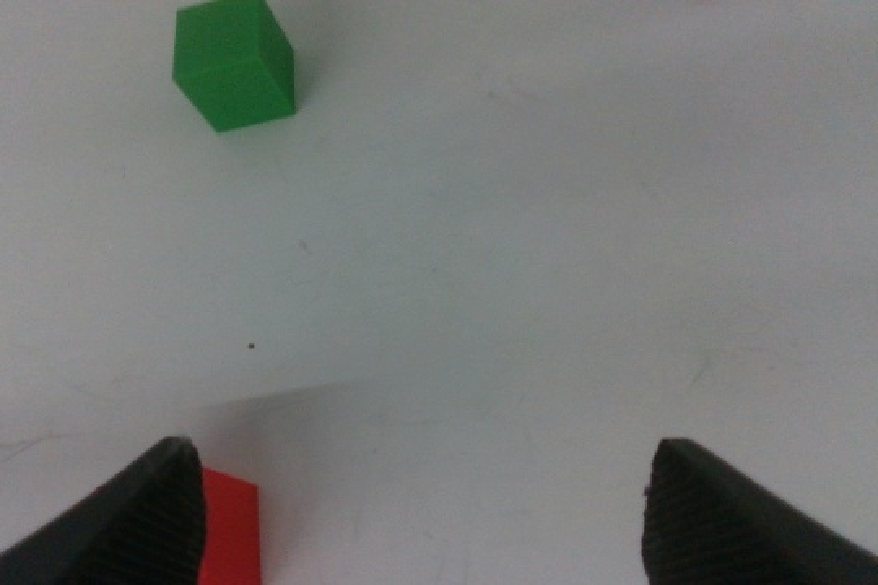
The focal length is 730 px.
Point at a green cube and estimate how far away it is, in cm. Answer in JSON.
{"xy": [236, 64], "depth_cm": 39.1}
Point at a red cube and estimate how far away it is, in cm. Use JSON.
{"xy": [228, 532], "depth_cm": 31.0}
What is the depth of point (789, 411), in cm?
29.2
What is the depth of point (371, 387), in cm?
34.8
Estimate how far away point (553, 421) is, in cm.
31.7
